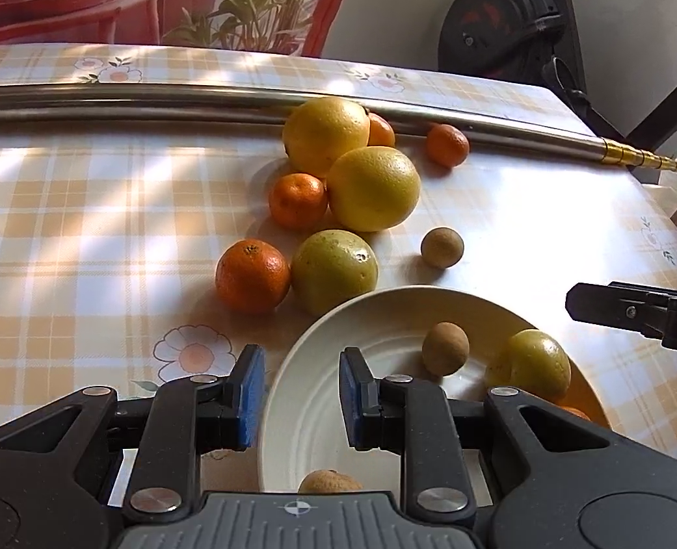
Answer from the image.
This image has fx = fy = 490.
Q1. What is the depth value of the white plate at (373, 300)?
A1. approx. 24.7 centimetres

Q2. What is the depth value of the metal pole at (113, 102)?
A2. approx. 30.1 centimetres

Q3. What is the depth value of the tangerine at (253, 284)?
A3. approx. 23.3 centimetres

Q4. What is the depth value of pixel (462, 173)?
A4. approx. 40.2 centimetres

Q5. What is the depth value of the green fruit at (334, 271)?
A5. approx. 24.4 centimetres

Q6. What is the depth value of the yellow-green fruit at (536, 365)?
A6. approx. 23.0 centimetres

